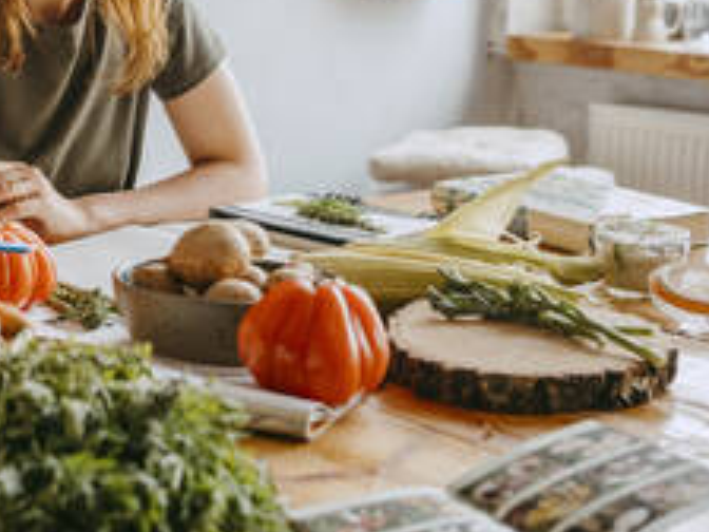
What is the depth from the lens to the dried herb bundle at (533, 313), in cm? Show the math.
Edges: (425, 297), (665, 355)
Actual size across the view ≈ 23.5 cm
Size in pixels = √((665 − 425)² + (355 − 297)²) = 247 px
Focal length ≈ 1370 px
Depth = focal length × actual size ÷ size in pixels = 1370 × 23.5 ÷ 247 = 130.3 cm
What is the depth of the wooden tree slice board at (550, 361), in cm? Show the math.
Edges: (389, 339), (671, 383)
Actual size across the view ≈ 24.8 cm
Size in pixels = √((671 − 389)² + (383 − 339)²) = 285 px
Depth = focal length × actual size ÷ size in pixels = 1370 × 24.8 ÷ 285 = 119.2 cm
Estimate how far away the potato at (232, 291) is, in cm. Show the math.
Edges: (207, 288), (261, 294)
Actual size across the view ≈ 4.8 cm
Size in pixels = √((261 − 207)² + (294 − 288)²) = 54 px
Depth = focal length × actual size ÷ size in pixels = 1370 × 4.8 ÷ 54 = 121.8 cm
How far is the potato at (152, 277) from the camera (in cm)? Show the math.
Edges: (130, 275), (180, 283)
Actual size across the view ≈ 4.7 cm
Size in pixels = √((180 − 130)² + (283 − 275)²) = 51 px
Depth = focal length × actual size ÷ size in pixels = 1370 × 4.7 ÷ 51 = 126.3 cm
